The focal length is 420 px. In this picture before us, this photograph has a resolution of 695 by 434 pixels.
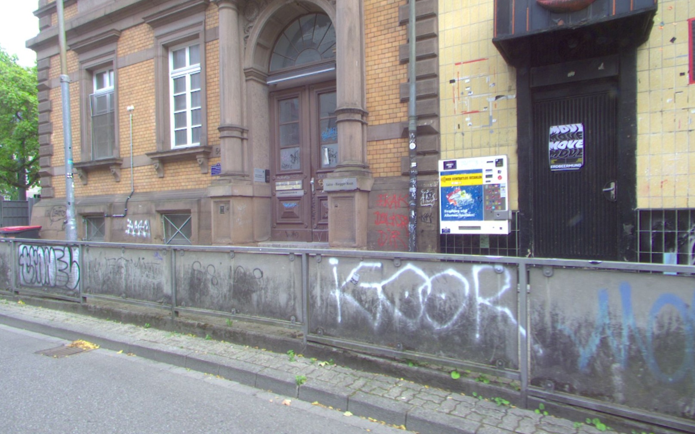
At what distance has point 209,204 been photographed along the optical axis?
864 centimetres

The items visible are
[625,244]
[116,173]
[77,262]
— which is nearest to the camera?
[625,244]

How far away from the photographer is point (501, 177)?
221 inches

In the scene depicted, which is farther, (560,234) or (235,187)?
(235,187)

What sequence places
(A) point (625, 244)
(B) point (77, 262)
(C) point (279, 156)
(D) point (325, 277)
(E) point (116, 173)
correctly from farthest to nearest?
(E) point (116, 173) → (C) point (279, 156) → (B) point (77, 262) → (A) point (625, 244) → (D) point (325, 277)

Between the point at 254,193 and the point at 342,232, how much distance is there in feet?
7.85

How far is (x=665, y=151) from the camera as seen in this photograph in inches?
205

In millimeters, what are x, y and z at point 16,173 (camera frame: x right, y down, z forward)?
(-21391, -2663, 27154)

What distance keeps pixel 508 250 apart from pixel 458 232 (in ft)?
2.45

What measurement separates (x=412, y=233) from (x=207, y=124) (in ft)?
16.9

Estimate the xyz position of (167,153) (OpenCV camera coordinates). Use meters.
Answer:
(-3.94, -1.33, 9.22)

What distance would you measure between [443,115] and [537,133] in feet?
4.50

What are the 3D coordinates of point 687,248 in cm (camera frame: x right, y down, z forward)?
(400, 36, 501)

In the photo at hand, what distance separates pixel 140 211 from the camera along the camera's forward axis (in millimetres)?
9718

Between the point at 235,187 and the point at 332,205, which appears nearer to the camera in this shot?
the point at 332,205

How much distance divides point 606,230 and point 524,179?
1.22 m

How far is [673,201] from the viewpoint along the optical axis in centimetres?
518

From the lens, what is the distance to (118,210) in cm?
1009

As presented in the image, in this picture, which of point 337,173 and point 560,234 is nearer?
point 560,234

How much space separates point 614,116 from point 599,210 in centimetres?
121

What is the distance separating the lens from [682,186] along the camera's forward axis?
202 inches

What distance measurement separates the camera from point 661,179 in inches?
206

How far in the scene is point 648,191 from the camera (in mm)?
5299
